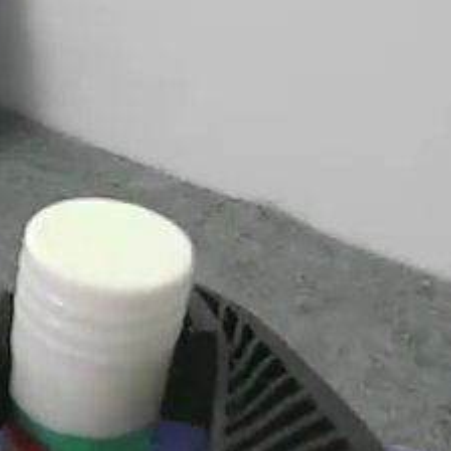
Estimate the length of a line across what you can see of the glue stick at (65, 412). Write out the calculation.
Real size ≈ 1.8 cm
Edges: (12, 406), (151, 424)
Size in pixels = √((151 − 12)² + (424 − 406)²) = 140 px
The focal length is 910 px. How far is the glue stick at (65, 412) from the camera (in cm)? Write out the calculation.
Distance from the camera = focal length × real size / size in pixels = 910 × 1.8 / 140 = 11.7 cm
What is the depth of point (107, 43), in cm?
50.6
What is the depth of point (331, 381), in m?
0.39
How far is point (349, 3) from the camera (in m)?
0.40
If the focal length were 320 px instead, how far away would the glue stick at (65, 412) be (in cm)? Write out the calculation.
Distance from the camera = focal length × real size / size in pixels = 320 × 1.8 / 140 = 4.1 cm
